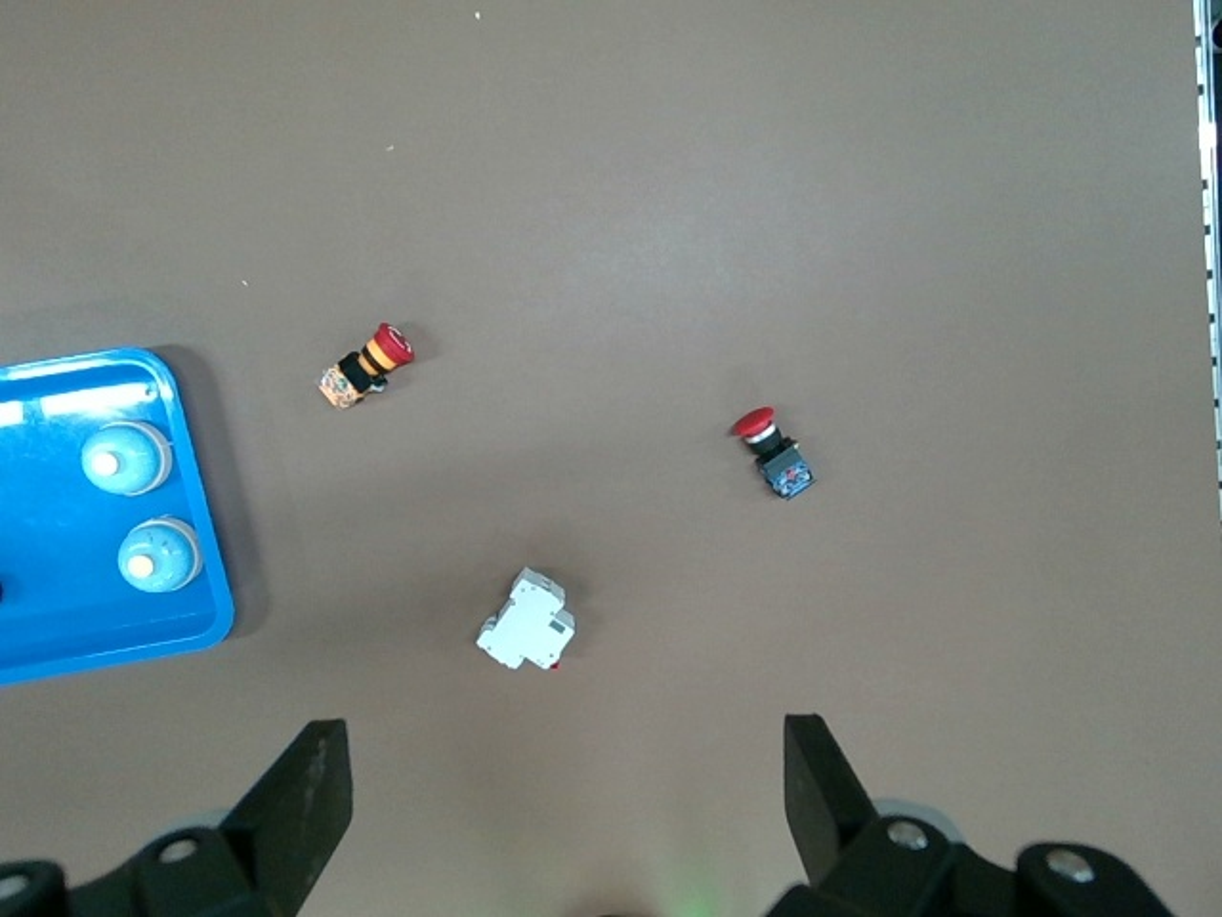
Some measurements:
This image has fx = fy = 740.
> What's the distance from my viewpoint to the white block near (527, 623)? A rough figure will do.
25 inches
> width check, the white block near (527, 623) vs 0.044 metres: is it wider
yes
